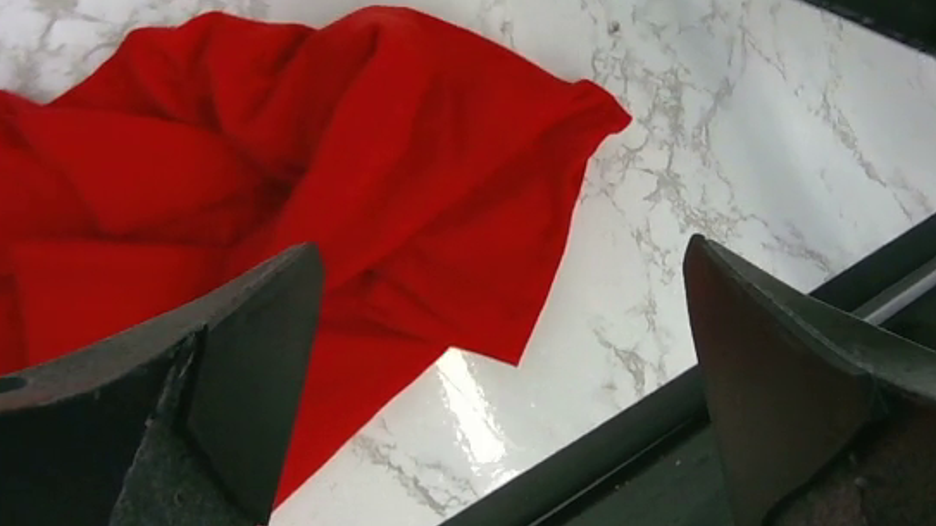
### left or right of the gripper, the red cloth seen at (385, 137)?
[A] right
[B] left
[B]

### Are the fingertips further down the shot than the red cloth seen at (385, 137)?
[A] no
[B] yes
[B]

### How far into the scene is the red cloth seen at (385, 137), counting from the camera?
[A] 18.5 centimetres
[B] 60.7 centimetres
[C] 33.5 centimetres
[C]

